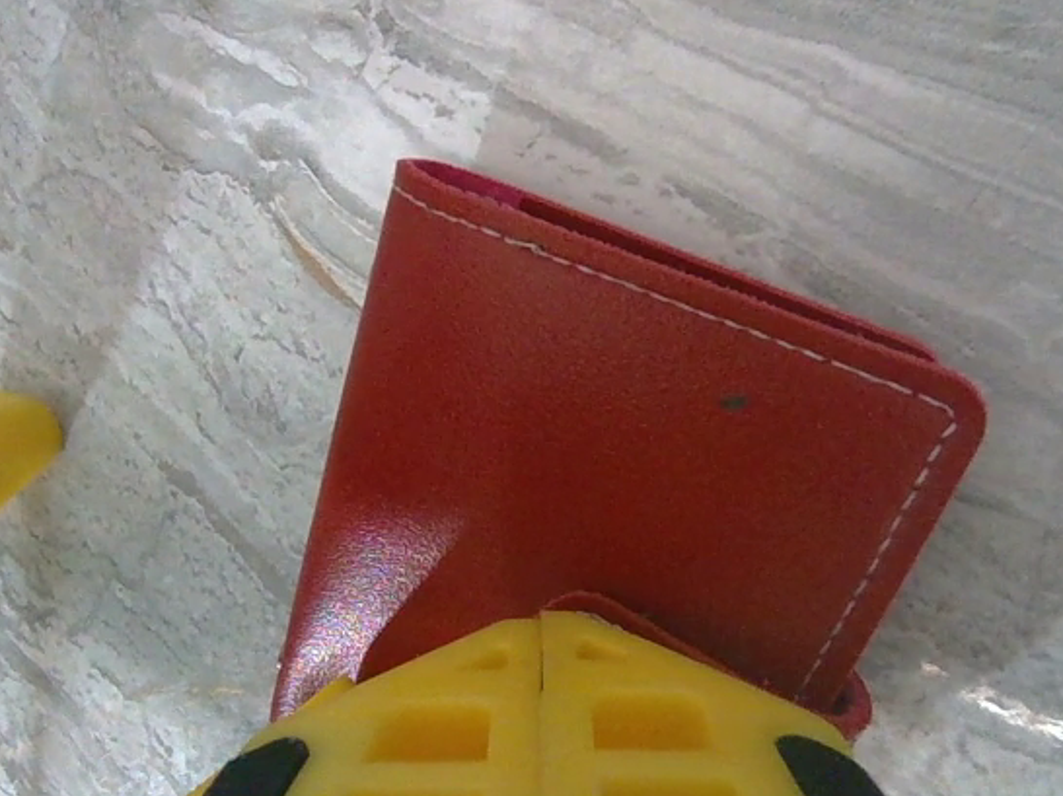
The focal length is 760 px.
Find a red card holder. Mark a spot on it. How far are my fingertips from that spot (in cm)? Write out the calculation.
Where the fingertips would meet: at (540, 654), depth ≈ 9.3 cm
Red card holder: at (588, 409), depth ≈ 9.2 cm
Ahead = object depth - fingertip depth = 9.2 - 9.3 = -0.1 cm
Right of the fingertips ≈ 0.6 cm
Down from the fingertips ≈ -3.0 cm
Distance = sqrt(ahead^2 + right^2 + down^2) = sqrt((-0.1)^2 + 0.6^2 + (-3.0)^2) = 3.1 cm
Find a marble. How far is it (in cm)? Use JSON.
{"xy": [877, 104], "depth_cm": 8.7}
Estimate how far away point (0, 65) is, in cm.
15.1
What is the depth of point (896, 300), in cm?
9.0
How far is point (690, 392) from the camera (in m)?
0.088
